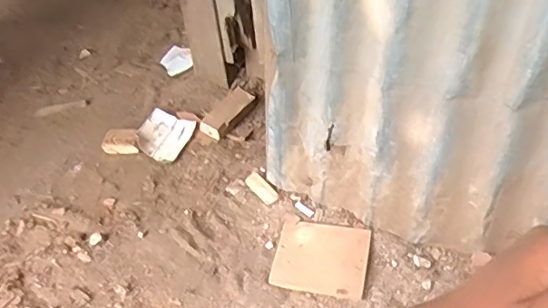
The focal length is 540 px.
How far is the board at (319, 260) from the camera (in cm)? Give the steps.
Edge pixels: (275, 252), (367, 266)
Actual size ≈ 14.3 cm
Size in the image = sqrt((367 - 275)^2 + (266 - 252)^2) = 93 px
Distance = focal length * actual size / size in the image = 540 * 14.3 / 93 = 83.0 cm
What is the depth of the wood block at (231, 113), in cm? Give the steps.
Edge pixels: (205, 135), (248, 92)
Actual size ≈ 11.9 cm
Size in the image = sqrt((248 - 205)^2 + (135 - 92)^2) = 61 px
Distance = focal length * actual size / size in the image = 540 * 11.9 / 61 = 105.3 cm
